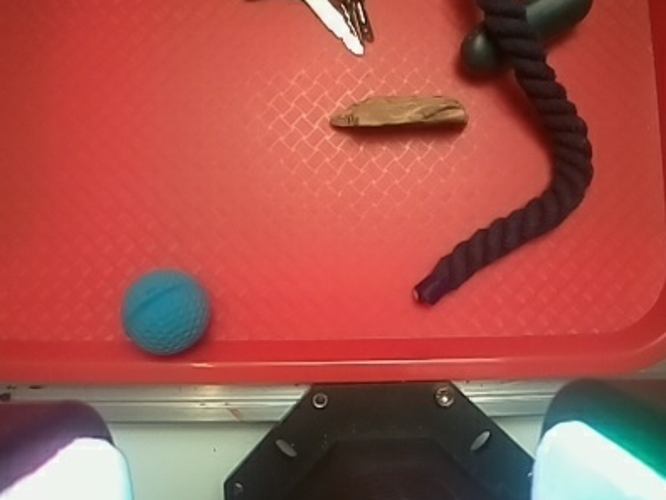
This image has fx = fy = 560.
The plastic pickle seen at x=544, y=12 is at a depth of 10.8 inches.
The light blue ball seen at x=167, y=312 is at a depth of 10.4 inches.
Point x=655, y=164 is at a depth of 11.9 inches.
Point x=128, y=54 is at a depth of 11.5 inches.
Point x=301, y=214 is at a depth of 11.6 inches.
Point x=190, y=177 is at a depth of 11.5 inches.
